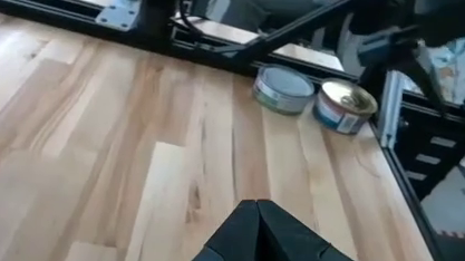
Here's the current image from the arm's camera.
(1) Can you tell whether the silver-lidded can @ (344, 108) is broader than 19 cm?
Solution: No
